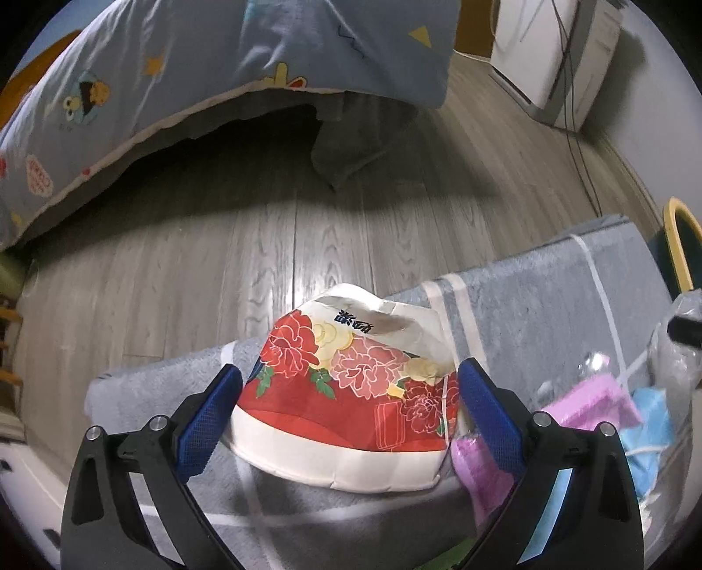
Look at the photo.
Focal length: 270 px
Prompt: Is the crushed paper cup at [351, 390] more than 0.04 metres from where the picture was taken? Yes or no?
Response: yes

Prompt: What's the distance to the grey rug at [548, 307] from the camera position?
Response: ~13.3 centimetres

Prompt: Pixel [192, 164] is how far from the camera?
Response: ~55.4 centimetres

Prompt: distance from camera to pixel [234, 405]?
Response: ~9.6 centimetres

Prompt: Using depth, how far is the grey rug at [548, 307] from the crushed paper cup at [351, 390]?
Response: ~12.8 centimetres

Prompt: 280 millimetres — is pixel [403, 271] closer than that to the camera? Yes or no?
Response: no

